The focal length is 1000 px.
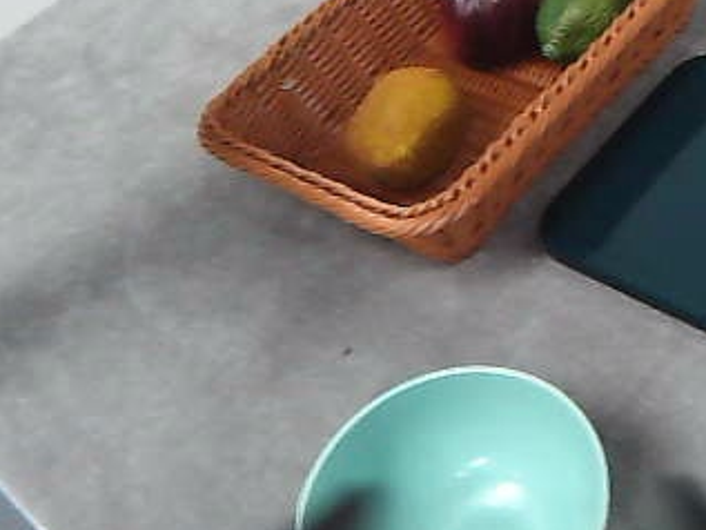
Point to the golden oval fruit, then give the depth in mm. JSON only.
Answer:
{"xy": [408, 123], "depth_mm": 519}

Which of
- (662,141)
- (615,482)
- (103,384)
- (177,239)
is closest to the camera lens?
(615,482)

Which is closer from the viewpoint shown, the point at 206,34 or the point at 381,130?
the point at 381,130

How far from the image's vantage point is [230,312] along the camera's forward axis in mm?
552

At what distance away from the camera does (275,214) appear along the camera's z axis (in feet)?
1.944

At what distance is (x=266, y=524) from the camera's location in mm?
457

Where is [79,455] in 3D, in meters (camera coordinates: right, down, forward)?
(-0.133, 0.094, 0.524)

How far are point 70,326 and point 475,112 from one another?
255 millimetres

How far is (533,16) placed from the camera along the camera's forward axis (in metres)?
0.564

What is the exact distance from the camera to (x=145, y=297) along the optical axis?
584 millimetres

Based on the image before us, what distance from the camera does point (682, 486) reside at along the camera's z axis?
39.3 cm

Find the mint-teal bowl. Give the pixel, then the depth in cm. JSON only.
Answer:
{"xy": [462, 517], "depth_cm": 41.3}

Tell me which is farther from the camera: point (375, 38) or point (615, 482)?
point (375, 38)

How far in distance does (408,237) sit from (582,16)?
169 mm

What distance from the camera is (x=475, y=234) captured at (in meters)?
0.504

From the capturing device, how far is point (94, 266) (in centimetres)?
61.7

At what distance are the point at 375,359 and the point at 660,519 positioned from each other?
0.164 m

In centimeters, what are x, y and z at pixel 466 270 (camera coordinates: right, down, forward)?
(5.8, 0.3, 51.2)

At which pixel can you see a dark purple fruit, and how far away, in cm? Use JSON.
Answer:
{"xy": [488, 5], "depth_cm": 55.7}

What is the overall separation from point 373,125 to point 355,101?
0.090m
